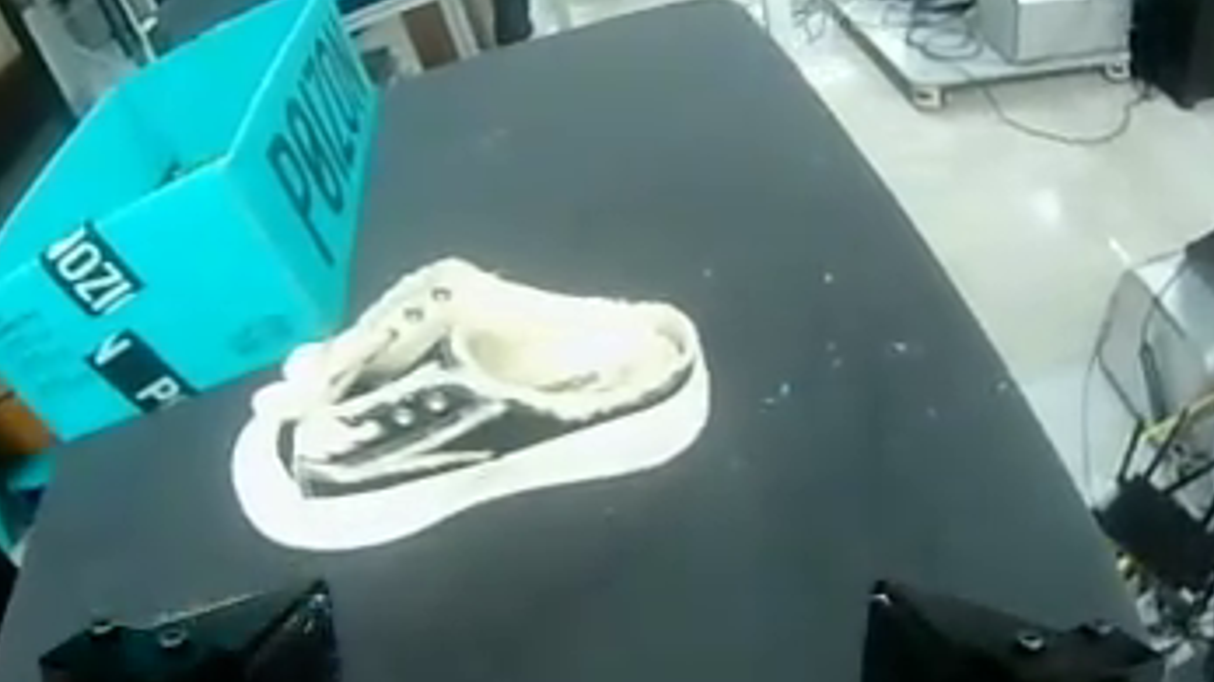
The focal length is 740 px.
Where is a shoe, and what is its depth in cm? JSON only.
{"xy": [477, 386], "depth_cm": 30.7}
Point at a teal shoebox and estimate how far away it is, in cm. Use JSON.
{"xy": [180, 243], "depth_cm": 40.3}
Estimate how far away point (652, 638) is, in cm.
30.0
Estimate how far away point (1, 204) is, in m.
2.299
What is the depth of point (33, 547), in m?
0.424
